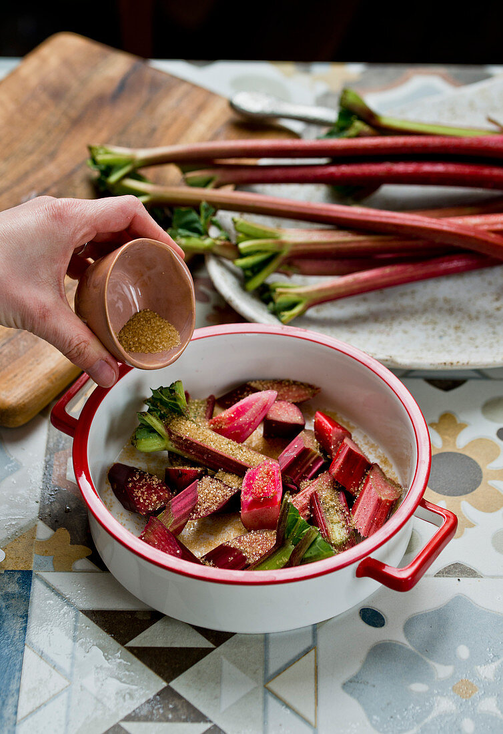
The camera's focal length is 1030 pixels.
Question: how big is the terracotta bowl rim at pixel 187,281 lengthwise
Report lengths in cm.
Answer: Roughly 7.2 centimetres at its longest.

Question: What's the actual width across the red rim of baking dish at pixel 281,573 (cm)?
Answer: 17.9 centimetres or so.

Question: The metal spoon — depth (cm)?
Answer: Its depth is about 85.9 centimetres.

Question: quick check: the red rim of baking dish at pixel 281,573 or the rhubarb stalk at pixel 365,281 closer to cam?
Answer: The closer one is the red rim of baking dish.

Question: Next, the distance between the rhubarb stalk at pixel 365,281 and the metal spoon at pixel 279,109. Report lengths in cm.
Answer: They're about 21.1 centimetres apart.

